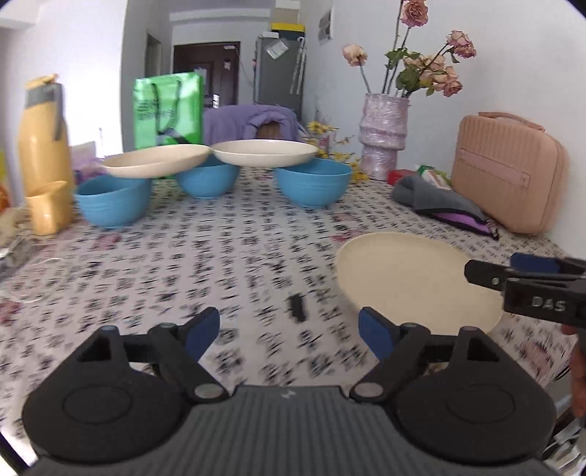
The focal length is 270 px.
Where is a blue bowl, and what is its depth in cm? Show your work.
Position in the image: (314, 184)
Endpoints: (282, 192), (350, 174)
Apparent span = √((350 - 282)² + (192 - 174)²) = 70 px
Actual span ≈ 12.0 cm
Distance from the camera = focal length · actual span / apparent span = 270 · 12.0 / 70 = 46.3 cm
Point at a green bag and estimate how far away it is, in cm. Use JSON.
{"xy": [167, 103], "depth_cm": 54.4}
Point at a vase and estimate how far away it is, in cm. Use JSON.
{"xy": [383, 124], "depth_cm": 62.4}
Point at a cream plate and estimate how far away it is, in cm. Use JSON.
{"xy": [410, 278], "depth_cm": 28.1}
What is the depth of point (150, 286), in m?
0.264
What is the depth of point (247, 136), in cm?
121.4
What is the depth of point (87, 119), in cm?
203.1
